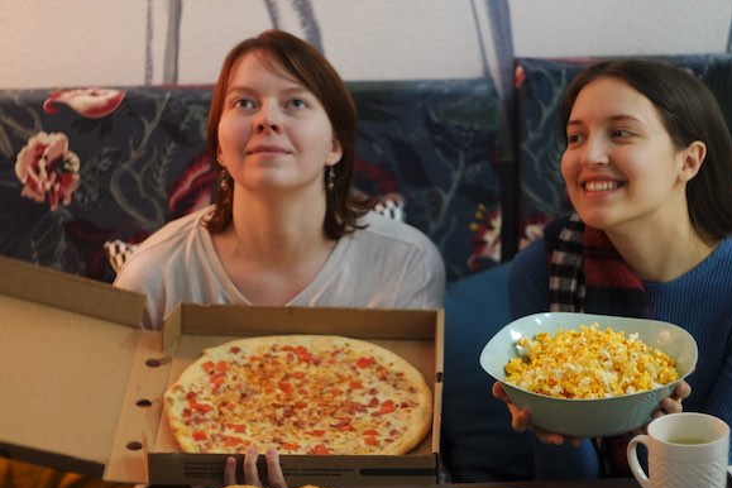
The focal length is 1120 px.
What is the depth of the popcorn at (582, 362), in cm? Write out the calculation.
Opposite edges: (507, 382), (673, 357)
True span ≈ 23.5 cm
Span in the image = √((673 - 507)² + (382 - 357)²) = 168 px
Depth = focal length · true span / span in the image = 1120 · 23.5 / 168 = 156.7 cm
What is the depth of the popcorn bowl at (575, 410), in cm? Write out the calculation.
Opposite edges: (481, 353), (693, 372)
True span ≈ 29.6 cm
Span in the image = √((693 - 481)² + (372 - 353)²) = 213 px
Depth = focal length · true span / span in the image = 1120 · 29.6 / 213 = 155.6 cm
